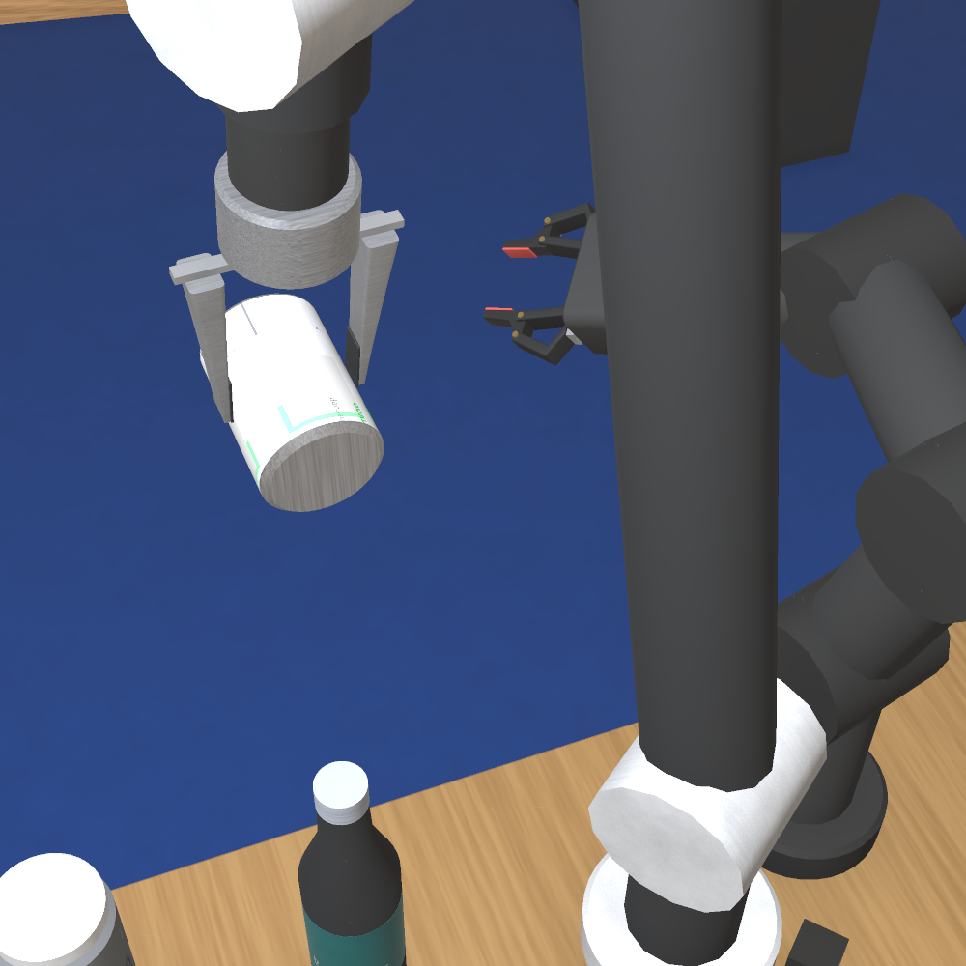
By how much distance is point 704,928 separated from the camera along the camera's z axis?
979 mm

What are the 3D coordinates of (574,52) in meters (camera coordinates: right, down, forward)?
(0.176, -0.829, 3.108)

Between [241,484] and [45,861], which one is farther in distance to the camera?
[241,484]

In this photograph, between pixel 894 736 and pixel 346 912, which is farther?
pixel 894 736

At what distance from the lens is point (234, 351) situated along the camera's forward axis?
90.9 cm

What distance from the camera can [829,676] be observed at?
0.94m

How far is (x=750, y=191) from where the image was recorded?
625 mm

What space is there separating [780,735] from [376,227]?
35.8 centimetres

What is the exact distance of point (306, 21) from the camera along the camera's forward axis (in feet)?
2.09

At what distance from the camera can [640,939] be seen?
1019 mm

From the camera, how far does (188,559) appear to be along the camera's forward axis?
7.338 ft

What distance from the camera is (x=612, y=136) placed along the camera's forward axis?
61.8cm

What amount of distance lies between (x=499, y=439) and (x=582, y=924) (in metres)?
1.40

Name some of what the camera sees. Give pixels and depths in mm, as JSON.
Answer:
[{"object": "can", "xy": [296, 406], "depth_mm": 878}]

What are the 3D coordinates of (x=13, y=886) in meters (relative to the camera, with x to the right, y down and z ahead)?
(-0.269, 0.231, 0.923)

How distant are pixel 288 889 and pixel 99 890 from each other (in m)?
0.19

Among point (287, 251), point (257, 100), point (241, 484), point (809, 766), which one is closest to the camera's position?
point (257, 100)

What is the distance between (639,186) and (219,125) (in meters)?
2.44
